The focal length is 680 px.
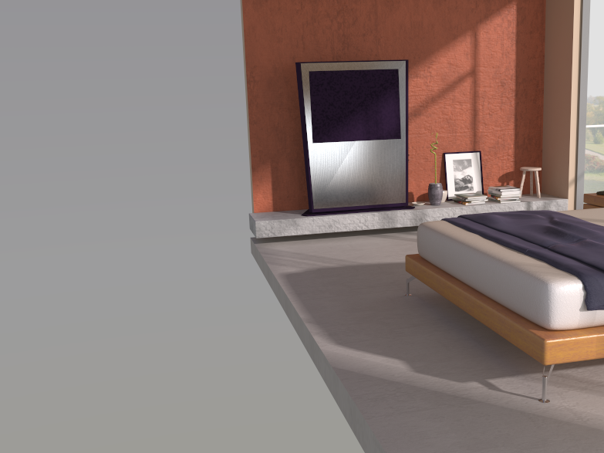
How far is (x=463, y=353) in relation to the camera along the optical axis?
3.86 m

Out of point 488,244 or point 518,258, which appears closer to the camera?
point 518,258

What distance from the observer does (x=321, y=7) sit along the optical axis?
24.1ft

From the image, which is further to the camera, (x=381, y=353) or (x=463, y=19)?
(x=463, y=19)

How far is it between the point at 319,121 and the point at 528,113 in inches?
104

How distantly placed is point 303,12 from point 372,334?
429 cm

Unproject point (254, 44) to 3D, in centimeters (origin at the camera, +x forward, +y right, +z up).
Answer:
(729, -50, 193)

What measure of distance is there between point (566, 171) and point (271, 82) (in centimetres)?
344

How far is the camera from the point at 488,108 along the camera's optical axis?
7890 millimetres

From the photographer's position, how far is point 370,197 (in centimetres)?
730

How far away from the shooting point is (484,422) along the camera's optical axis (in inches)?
119

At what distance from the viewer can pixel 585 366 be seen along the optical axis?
357 cm

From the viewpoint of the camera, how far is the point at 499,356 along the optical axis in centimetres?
378

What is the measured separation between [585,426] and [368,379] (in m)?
1.09

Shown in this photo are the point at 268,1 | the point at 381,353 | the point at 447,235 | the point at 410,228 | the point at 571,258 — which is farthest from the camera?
the point at 410,228

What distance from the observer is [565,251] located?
3.62 meters

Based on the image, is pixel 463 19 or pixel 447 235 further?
pixel 463 19

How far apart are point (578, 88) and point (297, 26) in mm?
3151

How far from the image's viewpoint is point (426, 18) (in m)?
7.59

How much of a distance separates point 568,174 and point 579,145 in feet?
1.13

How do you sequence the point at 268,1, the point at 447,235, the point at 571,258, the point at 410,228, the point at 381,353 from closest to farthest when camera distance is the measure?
the point at 571,258 → the point at 381,353 → the point at 447,235 → the point at 268,1 → the point at 410,228

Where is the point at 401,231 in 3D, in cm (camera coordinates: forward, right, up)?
(756, 111, -6)

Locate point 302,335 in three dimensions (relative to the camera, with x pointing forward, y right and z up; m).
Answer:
(4.66, 0.00, -0.74)
